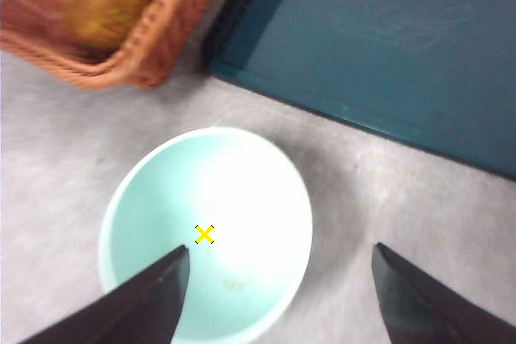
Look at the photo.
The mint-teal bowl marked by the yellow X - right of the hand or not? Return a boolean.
false
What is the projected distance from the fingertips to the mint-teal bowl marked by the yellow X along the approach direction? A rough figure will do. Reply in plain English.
Around 124 millimeters forward.
